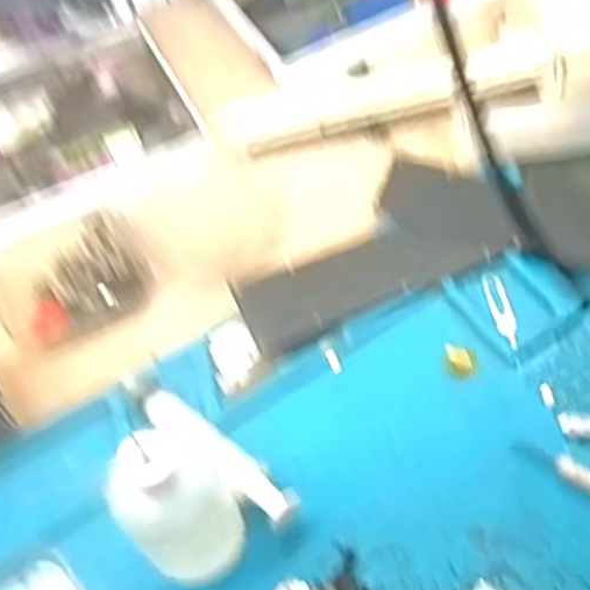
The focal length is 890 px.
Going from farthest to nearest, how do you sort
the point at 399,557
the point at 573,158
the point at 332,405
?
1. the point at 573,158
2. the point at 332,405
3. the point at 399,557

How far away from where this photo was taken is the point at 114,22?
1.561 ft

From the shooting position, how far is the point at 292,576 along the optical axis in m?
0.330

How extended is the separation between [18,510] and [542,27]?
319mm

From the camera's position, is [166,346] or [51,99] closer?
[166,346]

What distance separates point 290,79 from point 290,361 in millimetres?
158

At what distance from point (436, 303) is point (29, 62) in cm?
23.8

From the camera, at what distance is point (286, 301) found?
383mm

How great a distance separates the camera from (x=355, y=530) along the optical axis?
0.337 metres

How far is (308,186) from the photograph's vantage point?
42.1cm

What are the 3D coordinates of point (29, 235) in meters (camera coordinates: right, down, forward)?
(-0.113, -0.026, 0.417)

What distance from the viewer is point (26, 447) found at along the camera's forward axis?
1.190 ft

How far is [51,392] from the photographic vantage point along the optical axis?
0.389 metres

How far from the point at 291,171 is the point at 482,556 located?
0.640 ft

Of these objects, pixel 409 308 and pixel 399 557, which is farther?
pixel 409 308

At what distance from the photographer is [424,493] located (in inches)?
13.48

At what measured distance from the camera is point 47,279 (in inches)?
15.88

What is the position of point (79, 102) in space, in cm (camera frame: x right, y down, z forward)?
(-10.2, -9.4, 46.1)

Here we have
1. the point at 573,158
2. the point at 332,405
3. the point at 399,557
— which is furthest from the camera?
the point at 573,158

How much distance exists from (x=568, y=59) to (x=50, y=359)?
0.888ft

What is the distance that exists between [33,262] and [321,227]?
0.406ft

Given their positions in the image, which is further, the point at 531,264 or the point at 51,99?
the point at 51,99

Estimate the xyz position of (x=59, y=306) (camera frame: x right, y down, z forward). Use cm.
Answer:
(-9.6, 0.5, 40.0)
